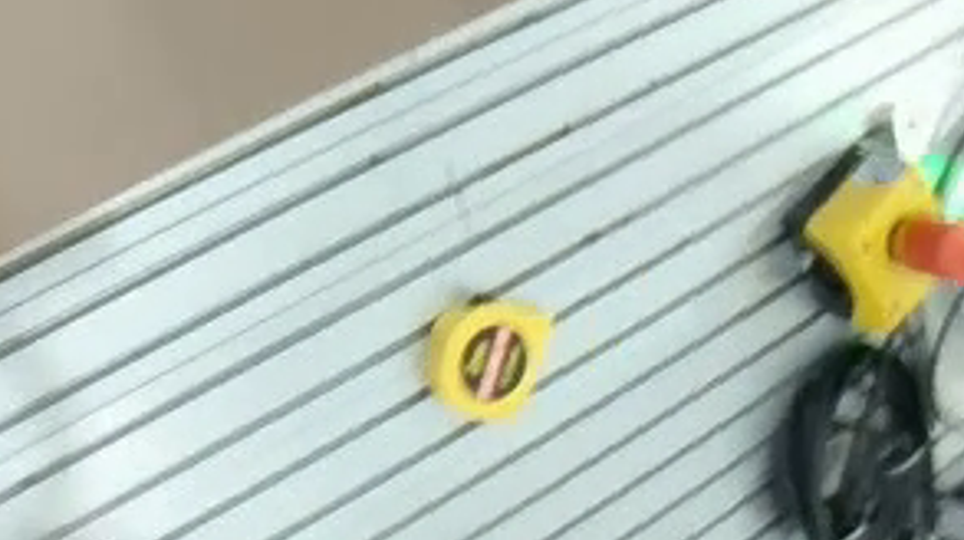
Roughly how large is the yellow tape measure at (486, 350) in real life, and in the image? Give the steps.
Actual size ≈ 5.7 cm
Endpoints: (474, 415), (497, 301)
Size in the image = √((497 - 474)² + (415 - 301)²) = 116 px
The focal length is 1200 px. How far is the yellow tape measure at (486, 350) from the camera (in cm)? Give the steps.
Depth = focal length × actual size / size in the image = 1200 × 5.7 / 116 = 59.0 cm
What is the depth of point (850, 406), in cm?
70.7
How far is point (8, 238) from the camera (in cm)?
35.7
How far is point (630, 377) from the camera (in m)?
0.654
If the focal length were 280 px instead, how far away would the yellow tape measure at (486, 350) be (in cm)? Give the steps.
Depth = focal length × actual size / size in the image = 280 × 5.7 / 116 = 13.8 cm
